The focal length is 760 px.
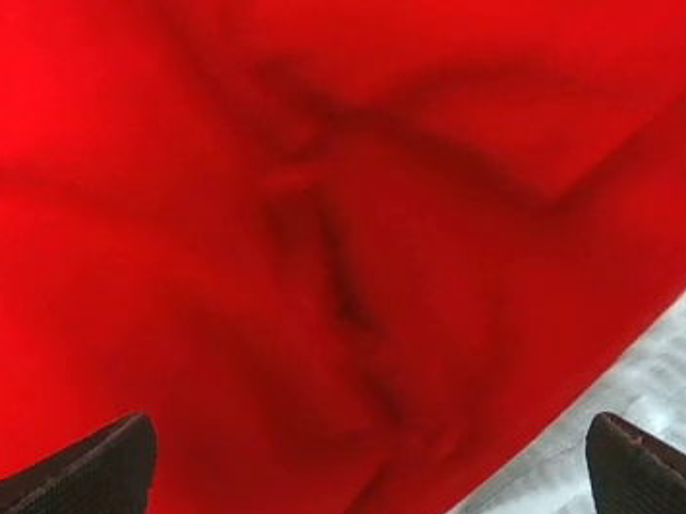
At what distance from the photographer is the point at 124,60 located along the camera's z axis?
174mm

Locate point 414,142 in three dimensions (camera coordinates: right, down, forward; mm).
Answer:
(15, -24, 160)

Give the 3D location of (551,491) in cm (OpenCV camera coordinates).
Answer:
(5.0, 5.6, 17.5)

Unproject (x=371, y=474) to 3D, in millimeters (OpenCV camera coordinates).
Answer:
(7, 52, 177)

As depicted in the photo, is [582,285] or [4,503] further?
[582,285]

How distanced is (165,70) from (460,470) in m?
0.11

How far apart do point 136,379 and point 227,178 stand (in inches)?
2.14

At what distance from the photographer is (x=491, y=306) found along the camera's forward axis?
0.542ft

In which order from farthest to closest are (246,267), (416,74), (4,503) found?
(246,267)
(416,74)
(4,503)

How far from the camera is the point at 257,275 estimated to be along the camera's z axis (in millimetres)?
175

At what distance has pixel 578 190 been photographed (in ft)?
0.51

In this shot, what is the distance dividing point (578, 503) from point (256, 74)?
12.2 centimetres

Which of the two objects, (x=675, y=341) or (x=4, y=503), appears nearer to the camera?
(x=4, y=503)

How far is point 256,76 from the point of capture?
0.16 meters

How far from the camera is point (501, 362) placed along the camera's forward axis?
0.17 m

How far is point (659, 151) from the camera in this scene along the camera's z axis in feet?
0.50

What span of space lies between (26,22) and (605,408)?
0.16 m

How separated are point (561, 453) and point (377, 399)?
0.04m

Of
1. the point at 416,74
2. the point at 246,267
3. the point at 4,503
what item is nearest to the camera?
the point at 4,503

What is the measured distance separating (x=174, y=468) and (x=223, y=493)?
0.044 feet

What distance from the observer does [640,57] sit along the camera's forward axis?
14.8 cm

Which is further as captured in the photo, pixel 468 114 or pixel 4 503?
pixel 468 114

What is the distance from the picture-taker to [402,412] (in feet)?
0.57
